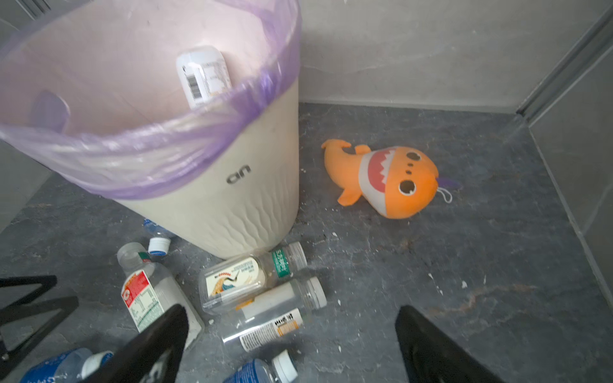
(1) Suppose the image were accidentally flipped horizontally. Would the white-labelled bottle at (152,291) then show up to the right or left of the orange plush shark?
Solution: right
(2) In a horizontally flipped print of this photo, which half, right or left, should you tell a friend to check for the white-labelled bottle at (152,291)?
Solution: right
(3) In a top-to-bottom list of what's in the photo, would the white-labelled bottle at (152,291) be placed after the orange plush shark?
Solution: yes
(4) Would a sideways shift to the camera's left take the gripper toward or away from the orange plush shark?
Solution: away from
